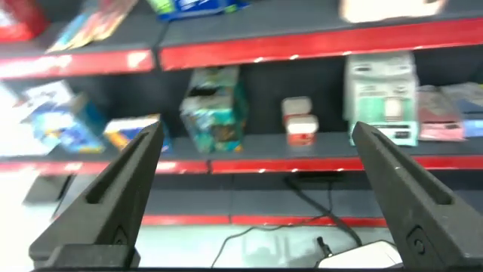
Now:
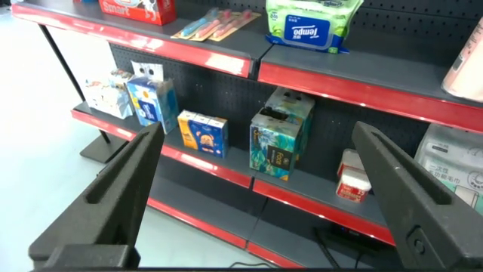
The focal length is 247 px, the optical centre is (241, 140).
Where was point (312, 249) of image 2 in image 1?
[288, 198]
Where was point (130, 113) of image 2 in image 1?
[53, 145]
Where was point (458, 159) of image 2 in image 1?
[381, 73]
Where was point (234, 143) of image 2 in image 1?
[176, 134]
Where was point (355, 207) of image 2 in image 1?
[309, 150]
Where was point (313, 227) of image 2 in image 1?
[284, 178]
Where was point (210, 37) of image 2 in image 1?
[95, 36]
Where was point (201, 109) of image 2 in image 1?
[130, 112]
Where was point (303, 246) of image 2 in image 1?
[280, 199]
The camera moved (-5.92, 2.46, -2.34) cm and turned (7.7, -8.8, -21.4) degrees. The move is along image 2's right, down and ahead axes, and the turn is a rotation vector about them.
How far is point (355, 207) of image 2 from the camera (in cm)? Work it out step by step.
In image 1: (309, 150)
Lens distortion: small
Corrected for the turn = (309, 150) rotated by (-7.7, 8.8, 21.4) degrees = (338, 218)
Parallax in x = 338 - 355 = -17 px
Pixels from centre = 338 - 241 = 97 px
Depth = (focal length * move right - pixels from centre * move ahead) / parallax = (247 * (-5.92) - 97 * (-2.34)) / (-17) = (-1462.24 - (-226.98)) / (-17) = -1235.26 / (-17) = 72.7 cm
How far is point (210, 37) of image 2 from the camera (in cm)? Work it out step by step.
In image 1: (95, 36)
Lens distortion: small
Corrected for the turn = (95, 36) rotated by (-7.7, 8.8, 21.4) degrees = (183, 44)
Parallax in x = 183 - 210 = -27 px
Pixels from centre = 183 - 241 = -58 px
Depth = (focal length * move right - pixels from centre * move ahead) / parallax = (247 * (-5.92) - (-58) * (-2.34)) / (-27) = (-1462.24 - 135.72) / (-27) = -1597.96 / (-27) = 59.2 cm
